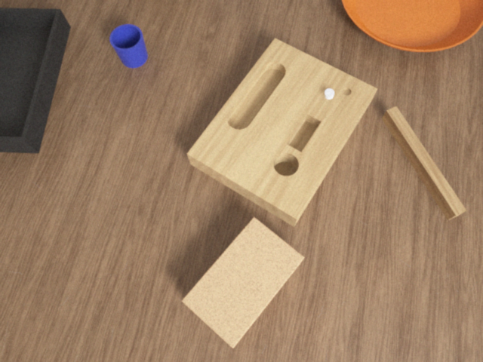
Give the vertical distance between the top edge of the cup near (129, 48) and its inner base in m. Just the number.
0.038
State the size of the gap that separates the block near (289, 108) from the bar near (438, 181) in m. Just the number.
0.024
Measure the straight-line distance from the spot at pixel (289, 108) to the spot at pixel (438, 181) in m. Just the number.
0.202
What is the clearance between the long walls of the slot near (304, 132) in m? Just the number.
0.021
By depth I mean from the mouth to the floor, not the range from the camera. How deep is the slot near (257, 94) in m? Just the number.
0.015
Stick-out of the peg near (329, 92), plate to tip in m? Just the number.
0.006
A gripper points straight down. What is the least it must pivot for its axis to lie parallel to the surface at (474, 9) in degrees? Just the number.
49
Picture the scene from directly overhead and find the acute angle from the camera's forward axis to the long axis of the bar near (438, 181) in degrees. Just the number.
20
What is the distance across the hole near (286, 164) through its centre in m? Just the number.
0.031
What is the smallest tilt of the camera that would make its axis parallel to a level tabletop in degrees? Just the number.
69
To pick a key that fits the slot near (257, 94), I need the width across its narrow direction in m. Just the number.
0.032
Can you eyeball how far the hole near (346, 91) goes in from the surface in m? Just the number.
0.004
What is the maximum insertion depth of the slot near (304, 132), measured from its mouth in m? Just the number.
0.016
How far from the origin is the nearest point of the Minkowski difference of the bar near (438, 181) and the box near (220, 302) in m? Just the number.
0.188
